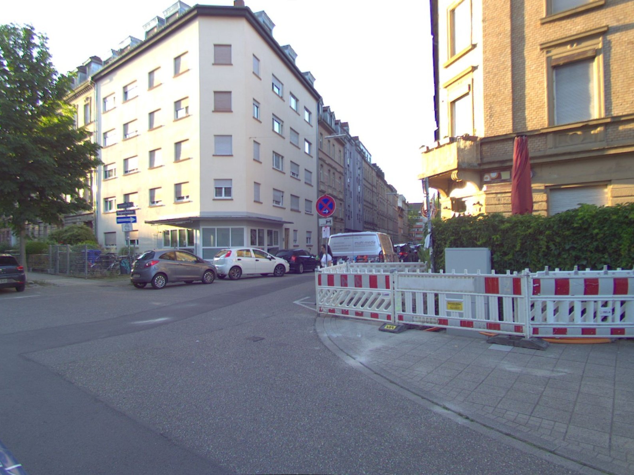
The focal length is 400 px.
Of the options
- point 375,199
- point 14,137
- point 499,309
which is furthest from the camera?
point 375,199

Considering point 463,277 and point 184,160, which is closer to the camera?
point 463,277

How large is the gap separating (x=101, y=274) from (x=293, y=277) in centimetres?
1006

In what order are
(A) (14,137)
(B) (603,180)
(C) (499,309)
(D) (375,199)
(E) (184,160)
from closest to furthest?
1. (C) (499,309)
2. (B) (603,180)
3. (A) (14,137)
4. (E) (184,160)
5. (D) (375,199)

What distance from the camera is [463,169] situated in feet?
46.8

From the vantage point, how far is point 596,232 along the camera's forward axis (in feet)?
22.0

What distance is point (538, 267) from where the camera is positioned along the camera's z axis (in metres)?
7.15

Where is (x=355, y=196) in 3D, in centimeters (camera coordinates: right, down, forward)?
(566, -598, 5907)

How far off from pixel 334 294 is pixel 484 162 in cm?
852

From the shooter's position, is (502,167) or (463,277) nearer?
(463,277)

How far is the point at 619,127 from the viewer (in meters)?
12.2

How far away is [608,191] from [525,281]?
886 centimetres

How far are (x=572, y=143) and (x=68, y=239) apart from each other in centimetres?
3245

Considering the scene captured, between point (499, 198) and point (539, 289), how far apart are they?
8.76 meters

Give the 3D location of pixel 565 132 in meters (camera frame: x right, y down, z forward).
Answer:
(7.86, -3.26, 13.02)

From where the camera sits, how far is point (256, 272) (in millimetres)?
18995

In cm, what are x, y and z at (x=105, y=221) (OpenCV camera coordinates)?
(-1826, -132, 3303)

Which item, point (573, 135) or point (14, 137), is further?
point (14, 137)

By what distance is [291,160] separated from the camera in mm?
33353

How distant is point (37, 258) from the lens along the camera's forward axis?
25.1 meters

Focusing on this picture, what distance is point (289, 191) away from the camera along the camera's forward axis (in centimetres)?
3263

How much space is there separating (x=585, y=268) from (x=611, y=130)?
792 centimetres

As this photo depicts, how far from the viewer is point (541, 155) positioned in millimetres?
13155
